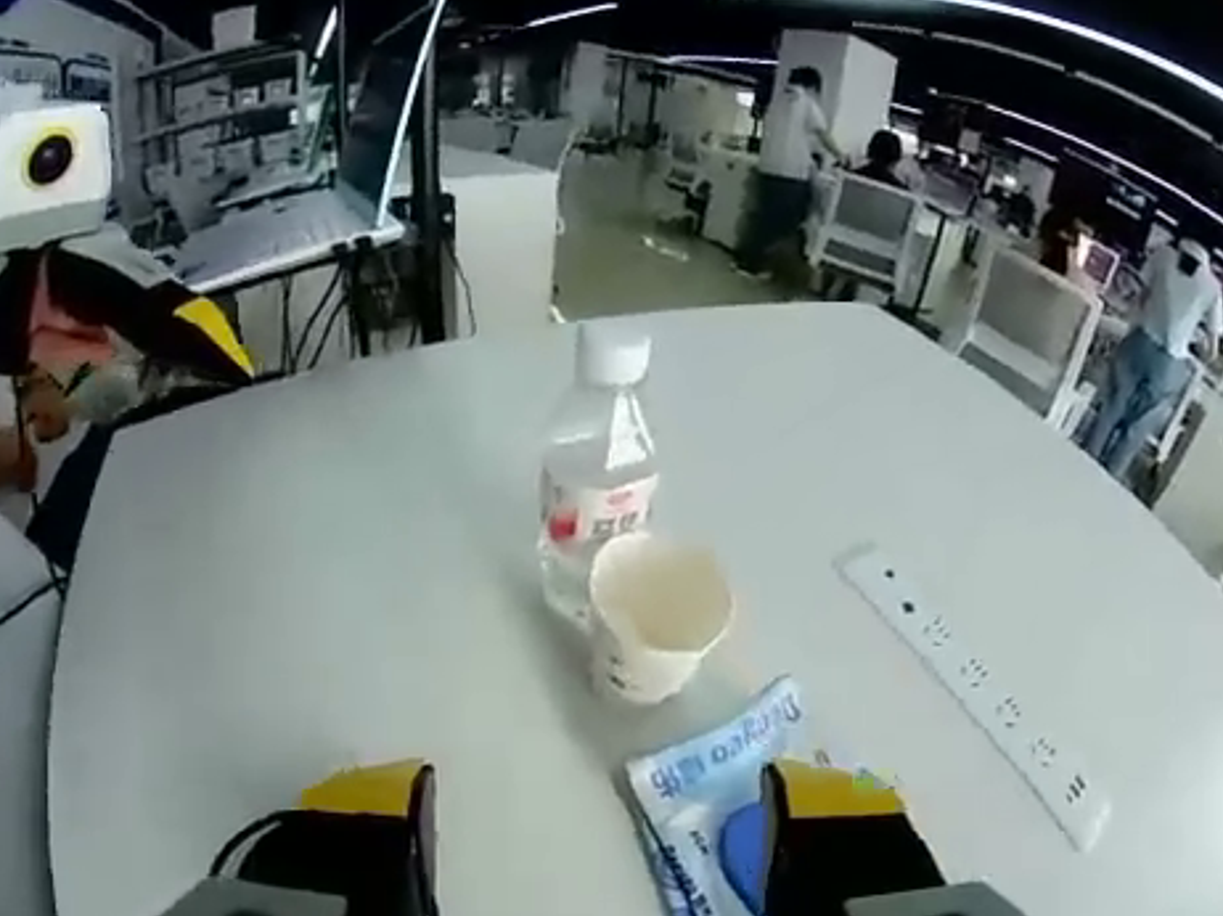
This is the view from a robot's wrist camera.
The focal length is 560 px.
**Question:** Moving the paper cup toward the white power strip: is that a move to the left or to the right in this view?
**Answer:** Right

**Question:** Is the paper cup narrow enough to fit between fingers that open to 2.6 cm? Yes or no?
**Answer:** No

